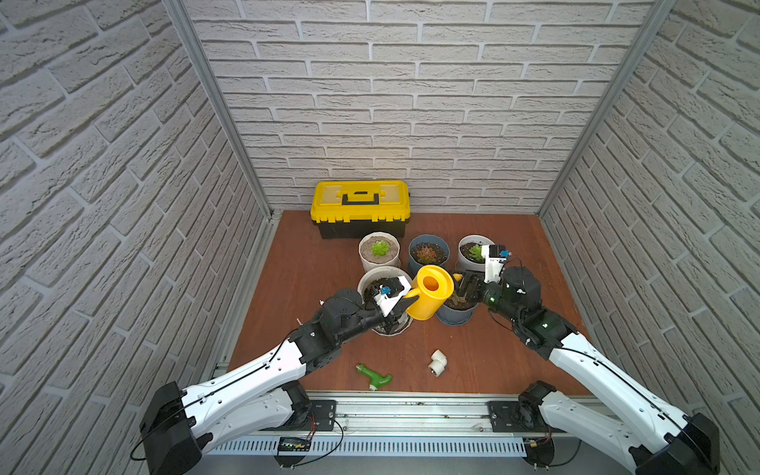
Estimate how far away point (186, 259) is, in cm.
76.7
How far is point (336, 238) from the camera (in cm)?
112.8
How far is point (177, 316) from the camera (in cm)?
73.6
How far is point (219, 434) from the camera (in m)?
0.483
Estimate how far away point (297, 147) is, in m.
1.033
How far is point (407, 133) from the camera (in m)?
0.985
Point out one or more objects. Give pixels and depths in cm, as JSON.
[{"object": "white PVC elbow fitting", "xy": [439, 361], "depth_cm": 82.1}, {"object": "yellow black plastic toolbox", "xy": [341, 209], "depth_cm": 101.7}, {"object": "green spray nozzle", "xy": [376, 381], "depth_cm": 79.9}]
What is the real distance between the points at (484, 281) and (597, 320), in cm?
55.1
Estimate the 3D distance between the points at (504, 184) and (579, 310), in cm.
53.9
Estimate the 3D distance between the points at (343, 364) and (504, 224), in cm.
84.6
